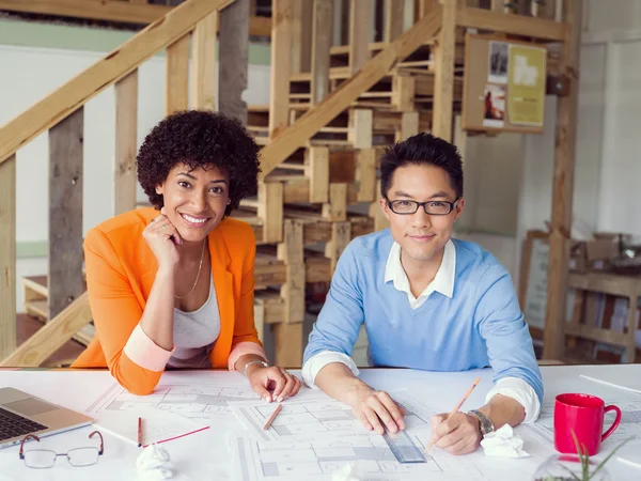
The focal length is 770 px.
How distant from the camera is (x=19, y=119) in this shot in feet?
9.25

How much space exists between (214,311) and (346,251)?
415 mm

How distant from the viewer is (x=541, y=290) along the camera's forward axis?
17.7 feet

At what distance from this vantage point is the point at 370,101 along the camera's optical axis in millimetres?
4398

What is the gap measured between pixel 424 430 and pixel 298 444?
0.28 meters

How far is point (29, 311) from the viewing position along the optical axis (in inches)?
172

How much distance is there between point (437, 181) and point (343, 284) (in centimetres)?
40

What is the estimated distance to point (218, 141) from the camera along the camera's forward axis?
6.80 ft

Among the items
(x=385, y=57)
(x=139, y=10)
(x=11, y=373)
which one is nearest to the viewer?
(x=11, y=373)

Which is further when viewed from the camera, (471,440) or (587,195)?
(587,195)

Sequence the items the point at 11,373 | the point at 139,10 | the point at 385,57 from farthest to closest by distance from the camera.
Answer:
the point at 139,10 → the point at 385,57 → the point at 11,373

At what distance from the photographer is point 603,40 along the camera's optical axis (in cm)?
527

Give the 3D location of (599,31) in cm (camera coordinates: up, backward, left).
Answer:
(143, -530, -191)

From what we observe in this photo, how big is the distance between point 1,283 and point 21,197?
186 centimetres

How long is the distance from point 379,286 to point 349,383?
413 mm

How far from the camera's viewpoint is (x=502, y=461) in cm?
148

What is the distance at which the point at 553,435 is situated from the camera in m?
1.61

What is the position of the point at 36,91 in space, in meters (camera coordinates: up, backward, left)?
(0.88, -4.56, 1.67)

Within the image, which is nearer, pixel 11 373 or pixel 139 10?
pixel 11 373

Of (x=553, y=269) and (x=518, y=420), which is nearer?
(x=518, y=420)

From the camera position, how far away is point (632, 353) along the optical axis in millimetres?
4766

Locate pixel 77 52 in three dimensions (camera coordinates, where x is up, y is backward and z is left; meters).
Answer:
(1.13, -4.67, 1.47)

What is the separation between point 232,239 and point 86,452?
92cm
